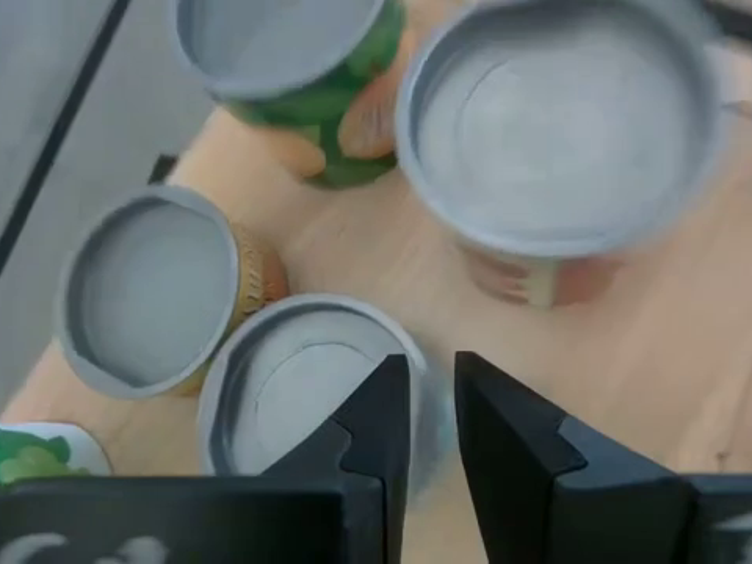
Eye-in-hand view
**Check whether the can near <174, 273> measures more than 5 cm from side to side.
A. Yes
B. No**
A. Yes

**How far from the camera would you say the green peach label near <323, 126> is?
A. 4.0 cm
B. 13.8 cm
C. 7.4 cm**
B. 13.8 cm

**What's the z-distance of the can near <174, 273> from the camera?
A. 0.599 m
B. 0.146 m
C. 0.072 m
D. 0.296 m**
B. 0.146 m

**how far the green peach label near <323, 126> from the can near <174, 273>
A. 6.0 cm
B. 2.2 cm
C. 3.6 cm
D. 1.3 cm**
A. 6.0 cm

